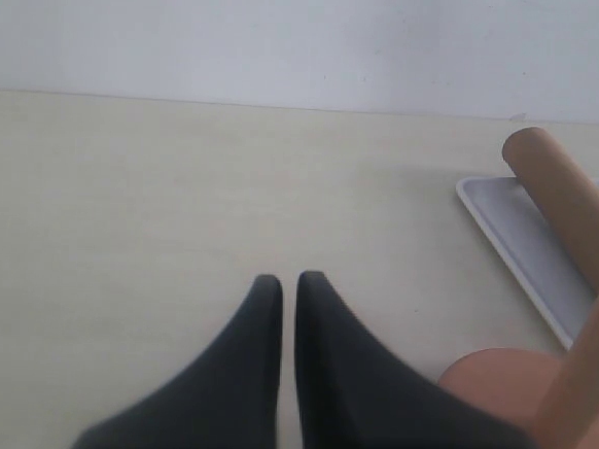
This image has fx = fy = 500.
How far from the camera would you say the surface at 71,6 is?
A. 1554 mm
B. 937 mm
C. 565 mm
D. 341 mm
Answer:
C
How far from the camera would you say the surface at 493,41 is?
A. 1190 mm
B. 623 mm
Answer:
B
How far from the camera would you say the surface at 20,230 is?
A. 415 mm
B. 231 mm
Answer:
A
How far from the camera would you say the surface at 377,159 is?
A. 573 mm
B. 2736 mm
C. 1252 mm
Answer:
A
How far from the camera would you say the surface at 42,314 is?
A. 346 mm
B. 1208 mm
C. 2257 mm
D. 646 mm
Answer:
A
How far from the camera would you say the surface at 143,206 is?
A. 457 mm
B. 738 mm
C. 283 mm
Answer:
A
